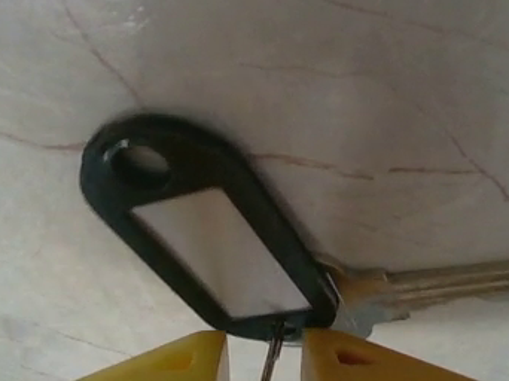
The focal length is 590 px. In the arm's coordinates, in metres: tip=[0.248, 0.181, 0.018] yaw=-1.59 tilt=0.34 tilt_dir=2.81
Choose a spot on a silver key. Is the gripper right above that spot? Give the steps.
Silver key: at (462, 279)
Where the gripper would land: (265, 338)
Error right in the picture ≈ 0.028 m
Error up in the picture ≈ 0.019 m
Picture right, in the arm's axes = (cos(yaw), sin(yaw)) = (cos(-1.59), sin(-1.59)) = (-0.019, -1.000)
Picture up, in the arm's axes = (-sin(yaw), cos(yaw)) = (1.000, -0.019)
Move = error right · picture right + error up · picture up = 0.028 · (-0.019, -1.000) + 0.019 · (1.000, -0.019) = (0.018, -0.028) m
New position = tip + move = (0.248, 0.181) + (0.018, -0.028) = (0.266, 0.153) m
Distance to move = √(0.018² + (-0.028)²) = 0.033 m
Lined up (within 0.02 m)? 0.033 ≥ 0.02, so no
